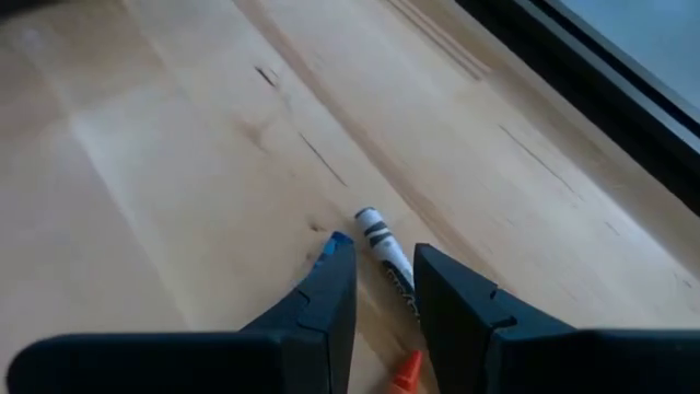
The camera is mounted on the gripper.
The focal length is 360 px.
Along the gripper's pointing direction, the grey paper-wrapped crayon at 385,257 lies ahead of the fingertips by 1.3 cm.
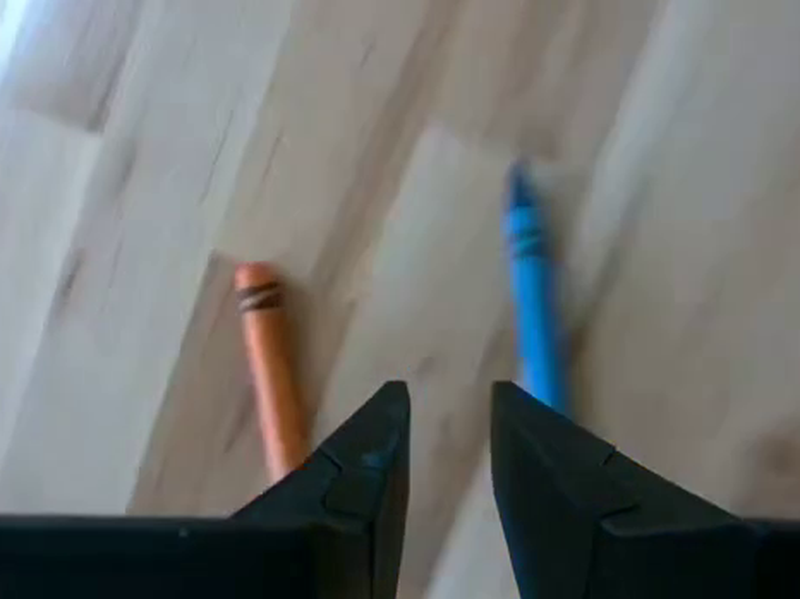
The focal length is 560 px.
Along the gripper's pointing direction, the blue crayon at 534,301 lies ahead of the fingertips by 2.6 cm.
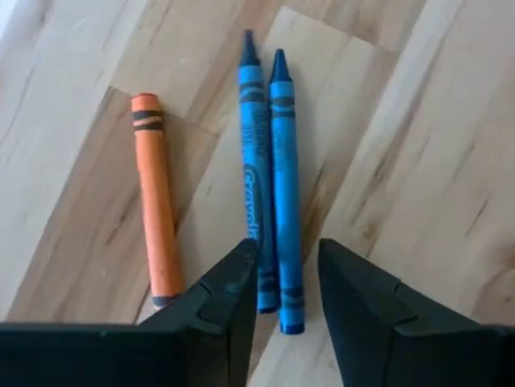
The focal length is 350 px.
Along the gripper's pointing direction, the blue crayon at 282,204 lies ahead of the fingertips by 0.8 cm.
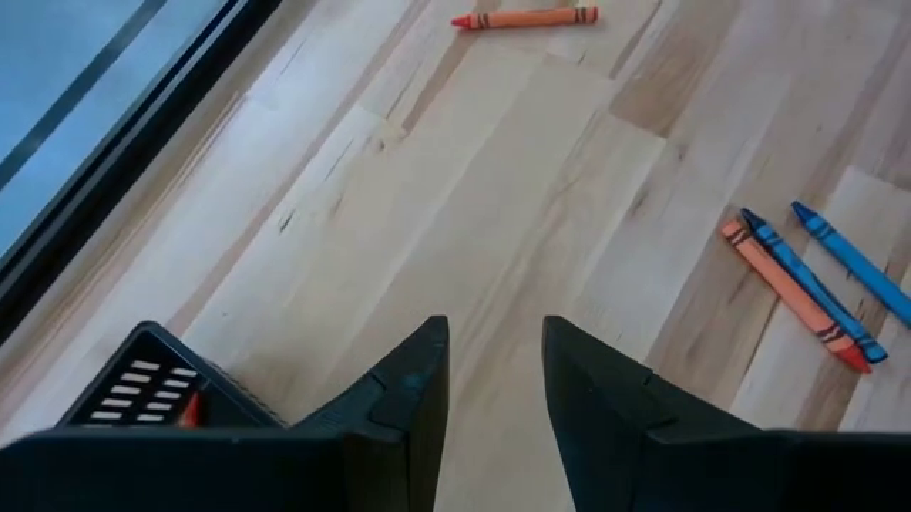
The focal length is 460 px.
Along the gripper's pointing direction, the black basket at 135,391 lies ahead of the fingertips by 8.7 cm.
